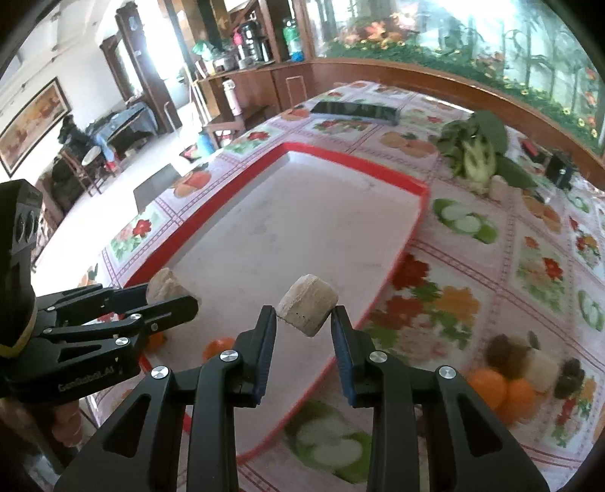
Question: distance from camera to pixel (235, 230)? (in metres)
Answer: About 0.247 m

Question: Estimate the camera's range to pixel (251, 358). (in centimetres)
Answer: About 7.9 cm

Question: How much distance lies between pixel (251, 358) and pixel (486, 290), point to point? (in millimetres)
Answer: About 204 mm

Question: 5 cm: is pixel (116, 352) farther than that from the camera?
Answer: Yes

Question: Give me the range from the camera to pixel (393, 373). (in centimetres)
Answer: About 6.8 cm

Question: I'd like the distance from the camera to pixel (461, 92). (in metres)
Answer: About 0.683 m

